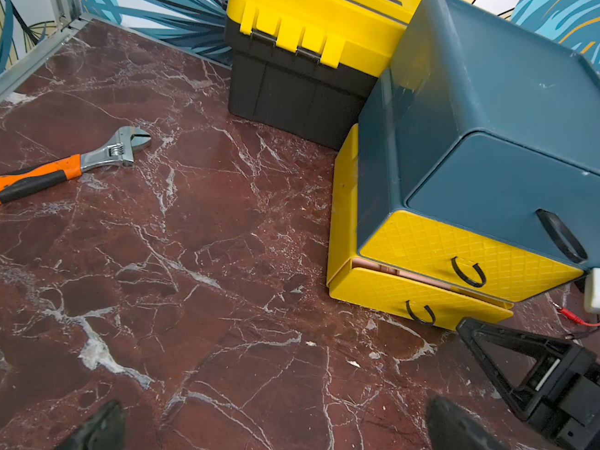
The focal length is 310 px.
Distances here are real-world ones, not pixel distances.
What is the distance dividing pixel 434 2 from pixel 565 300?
45.0 cm

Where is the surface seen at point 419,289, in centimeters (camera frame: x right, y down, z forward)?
(11.8, 6.1, 31.7)

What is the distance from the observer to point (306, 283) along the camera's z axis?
0.360 meters

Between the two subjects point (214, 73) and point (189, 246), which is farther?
point (214, 73)

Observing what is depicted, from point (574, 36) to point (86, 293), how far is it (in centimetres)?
71.2

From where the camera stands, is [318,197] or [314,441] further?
[318,197]

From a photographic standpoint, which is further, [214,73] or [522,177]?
[214,73]

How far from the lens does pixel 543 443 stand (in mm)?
354

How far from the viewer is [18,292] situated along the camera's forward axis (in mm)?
255

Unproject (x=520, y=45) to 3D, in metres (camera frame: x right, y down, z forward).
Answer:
(0.203, -0.155, 0.308)

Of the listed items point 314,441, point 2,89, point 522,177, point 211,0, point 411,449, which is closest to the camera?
point 522,177

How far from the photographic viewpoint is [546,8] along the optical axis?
1.535ft

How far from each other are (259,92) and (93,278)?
0.302 metres

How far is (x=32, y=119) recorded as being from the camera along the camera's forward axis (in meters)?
0.352

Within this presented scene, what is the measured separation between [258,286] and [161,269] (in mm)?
104

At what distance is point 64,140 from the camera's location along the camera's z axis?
1.155 ft

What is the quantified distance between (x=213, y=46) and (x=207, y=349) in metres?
0.485

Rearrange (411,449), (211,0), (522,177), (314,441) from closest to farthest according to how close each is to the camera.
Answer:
(522,177) < (314,441) < (411,449) < (211,0)

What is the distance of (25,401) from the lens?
0.220 metres

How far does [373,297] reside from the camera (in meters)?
0.339

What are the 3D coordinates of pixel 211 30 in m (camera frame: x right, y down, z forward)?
(-0.152, -0.309, 0.527)

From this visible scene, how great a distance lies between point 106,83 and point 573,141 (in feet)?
1.686

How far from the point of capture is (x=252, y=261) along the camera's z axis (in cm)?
35.2
